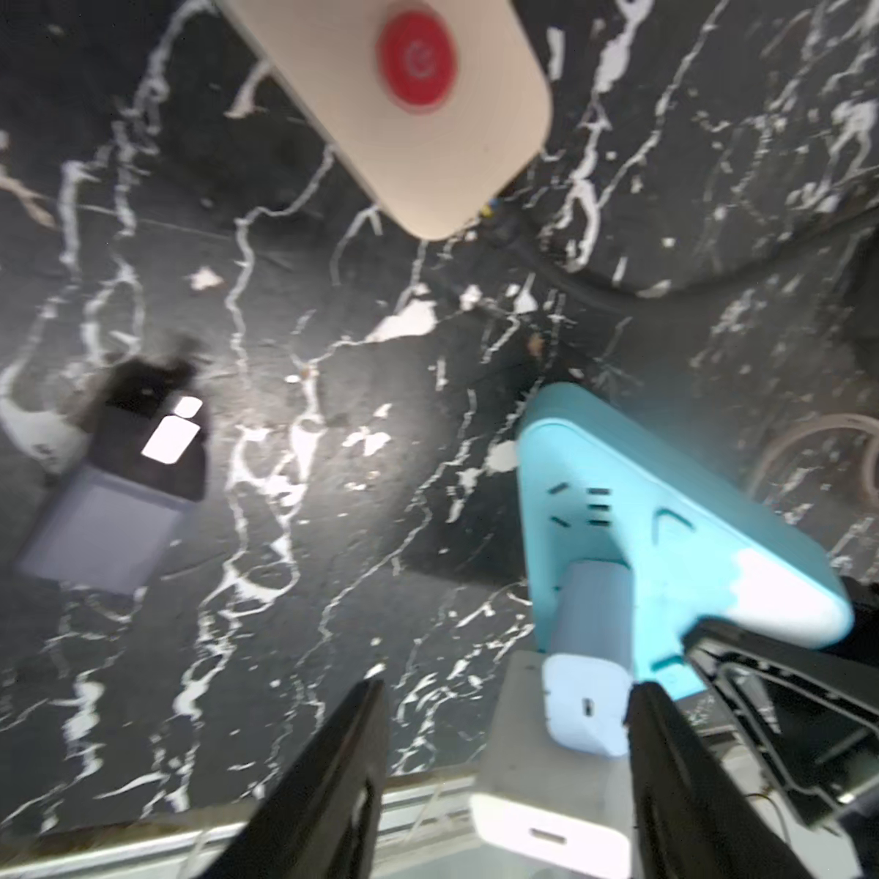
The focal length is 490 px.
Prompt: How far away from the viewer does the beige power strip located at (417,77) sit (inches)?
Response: 4

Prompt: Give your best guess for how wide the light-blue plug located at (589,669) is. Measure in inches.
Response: 1

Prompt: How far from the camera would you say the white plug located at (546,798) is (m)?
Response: 0.16

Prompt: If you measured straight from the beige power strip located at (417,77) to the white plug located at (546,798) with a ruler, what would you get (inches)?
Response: 7

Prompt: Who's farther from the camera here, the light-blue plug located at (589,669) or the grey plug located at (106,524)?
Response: light-blue plug

